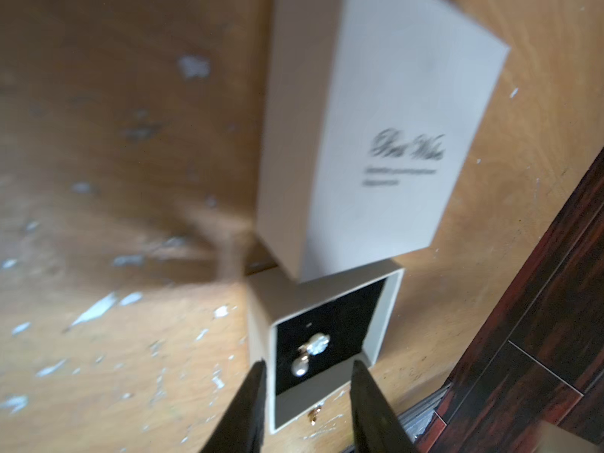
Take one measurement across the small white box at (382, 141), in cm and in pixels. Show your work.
True size ~ 8.1 cm
Edge pixels: (263, 131), (468, 149)
Size in pixels = sqrt((468 - 263)**2 + (149 - 131)**2) = 206 px
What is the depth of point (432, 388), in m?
0.48
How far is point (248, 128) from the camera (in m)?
0.09
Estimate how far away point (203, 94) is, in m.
0.08
